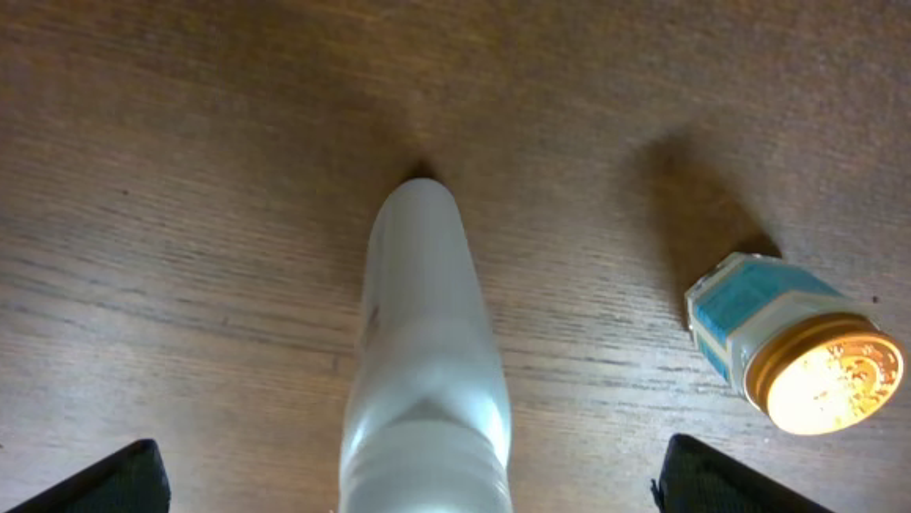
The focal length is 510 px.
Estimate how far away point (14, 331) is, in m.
0.19
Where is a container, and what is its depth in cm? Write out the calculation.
Pixel: (792, 343)
Edge pixels: (738, 391), (841, 296)
Size in pixels = sqrt((841 - 738)^2 + (391 - 296)^2) = 140 px
Actual size: about 4.1 cm
Distance = focal length * actual size / size in pixels = 510 * 4.1 / 140 = 14.9 cm
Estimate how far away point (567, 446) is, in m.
0.23
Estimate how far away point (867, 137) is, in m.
0.17
